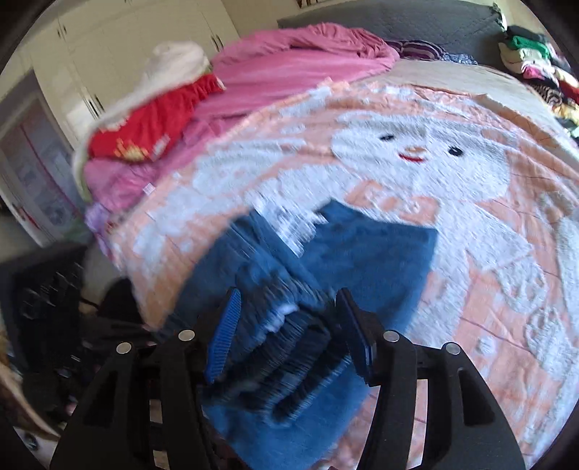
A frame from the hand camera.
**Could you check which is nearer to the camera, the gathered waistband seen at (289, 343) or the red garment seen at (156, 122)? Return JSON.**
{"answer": "gathered waistband"}

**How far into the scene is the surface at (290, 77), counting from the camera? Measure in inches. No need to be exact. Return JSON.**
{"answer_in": 24}

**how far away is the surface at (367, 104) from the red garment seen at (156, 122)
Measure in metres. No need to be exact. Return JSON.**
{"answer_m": 0.59}

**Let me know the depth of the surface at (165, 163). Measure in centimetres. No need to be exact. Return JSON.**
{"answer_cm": 58}

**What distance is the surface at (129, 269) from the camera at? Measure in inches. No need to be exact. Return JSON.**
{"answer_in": 14}

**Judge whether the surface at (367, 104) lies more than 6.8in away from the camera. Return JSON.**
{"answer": true}

